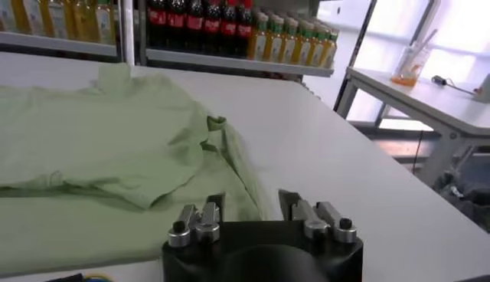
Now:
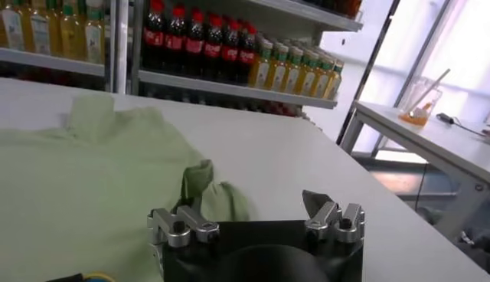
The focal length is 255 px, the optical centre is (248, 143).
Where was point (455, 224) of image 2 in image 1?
[433, 170]
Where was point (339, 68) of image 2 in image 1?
[334, 37]
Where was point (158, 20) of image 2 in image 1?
[161, 0]
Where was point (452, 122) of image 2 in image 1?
[444, 84]
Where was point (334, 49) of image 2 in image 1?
[330, 18]
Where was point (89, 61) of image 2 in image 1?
[102, 43]
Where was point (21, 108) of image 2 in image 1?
[61, 77]
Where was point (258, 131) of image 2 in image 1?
[251, 91]
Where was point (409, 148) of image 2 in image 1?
[397, 107]
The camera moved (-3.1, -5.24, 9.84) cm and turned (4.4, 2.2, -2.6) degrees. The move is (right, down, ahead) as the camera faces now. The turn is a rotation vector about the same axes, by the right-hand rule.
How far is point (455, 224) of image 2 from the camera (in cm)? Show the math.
Match in image 1: (433, 170)
Lens distortion: small
Corrected for the turn = (433, 170) rotated by (-4.4, -2.2, 2.6) degrees = (419, 197)
Disparity in x = 419 − 455 = -36 px
Pixels from centre = 419 − 248 = 171 px
Depth = (focal length × move right − pixels from centre × move ahead) / disparity = (255 × (-3.1) − 171 × 9.84) / (-36) = (-790.5 − 1682.64) / (-36) = -2473.14 / (-36) = 68.7 cm
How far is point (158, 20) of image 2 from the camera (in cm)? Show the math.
Match in image 1: (161, 0)
Lens distortion: small
Corrected for the turn = (161, 0) rotated by (-4.4, -2.2, 2.6) degrees = (160, 19)
Disparity in x = 160 − 158 = 2 px, too small to triangulate
Depth by eye ≈ 87.7 cm
